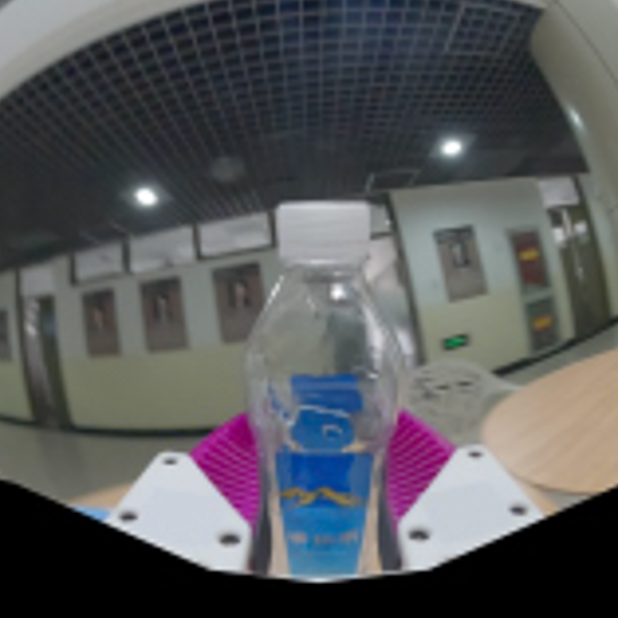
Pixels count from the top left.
Operator: Which is nearer to us in this shot, the point at (214, 17) or the point at (33, 246)?
Robot: The point at (214, 17)
Operator: Depth order question: does the point at (179, 120) come after the point at (76, 383) going away from the camera?
Robot: No
Operator: Estimate the camera's range to the point at (49, 316).
Robot: 13.4 ft
Operator: What's the depth of the point at (230, 1) in this frame?
Robot: 3.9 ft
Operator: What's the depth to the point at (147, 293)?
Robot: 14.0 ft
